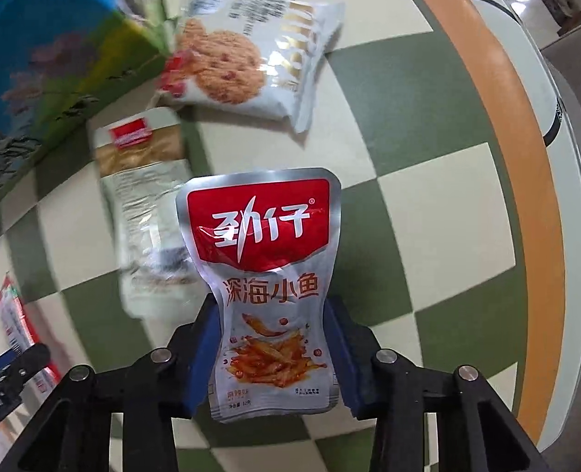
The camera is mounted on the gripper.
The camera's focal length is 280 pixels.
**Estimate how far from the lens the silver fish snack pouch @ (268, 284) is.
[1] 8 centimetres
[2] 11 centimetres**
2

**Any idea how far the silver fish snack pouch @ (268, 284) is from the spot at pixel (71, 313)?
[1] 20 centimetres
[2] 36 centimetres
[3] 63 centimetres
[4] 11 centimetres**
1

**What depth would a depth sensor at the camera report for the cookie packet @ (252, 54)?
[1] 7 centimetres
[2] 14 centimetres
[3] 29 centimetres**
2

